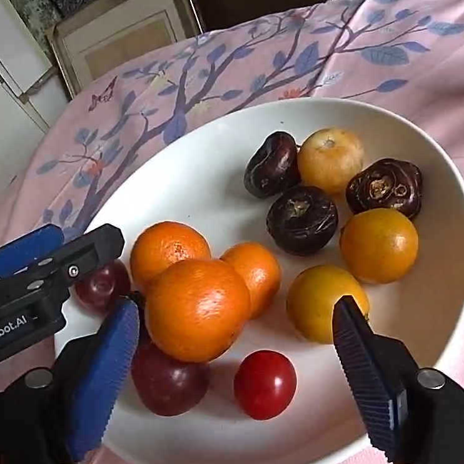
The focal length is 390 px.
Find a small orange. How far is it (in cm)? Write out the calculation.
Position in the image: (163, 243)
Opposite edges: (130, 267), (197, 232)
Span in the image = sqrt((197 - 130)**2 + (267 - 232)**2) = 76 px
True span ~ 4.0 cm
Distance from the camera = focal length * true span / span in the image = 390 * 4.0 / 76 = 20.5 cm
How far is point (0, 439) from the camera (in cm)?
5.4
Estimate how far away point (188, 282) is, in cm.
15.4
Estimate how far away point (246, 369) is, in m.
0.157
